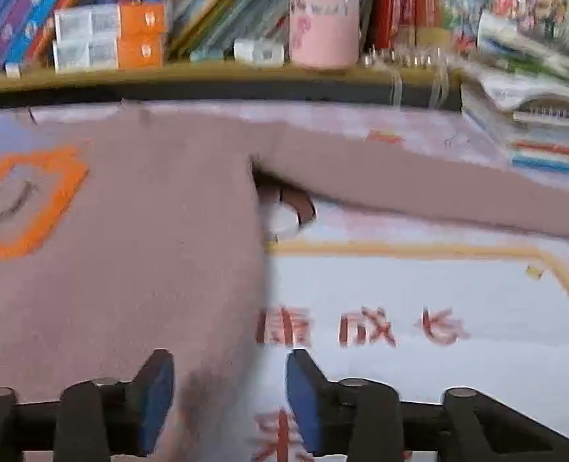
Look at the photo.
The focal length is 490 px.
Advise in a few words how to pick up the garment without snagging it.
Gently pinch a loose fabric edge.
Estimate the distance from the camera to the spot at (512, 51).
16.5 inches.
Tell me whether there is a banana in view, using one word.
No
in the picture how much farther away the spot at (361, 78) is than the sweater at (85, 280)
13.5 inches.
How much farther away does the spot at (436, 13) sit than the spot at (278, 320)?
Roughly 16.4 inches farther from the camera.
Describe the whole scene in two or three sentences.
A dusty pink garment with an orange design is spread over a white surface that has red markings on it. Behind it is a shelf holding a pink container, some orange and white boxes and other items, with a stack of papers or books at the right. Dark gripper fingers show along the bottom edge.
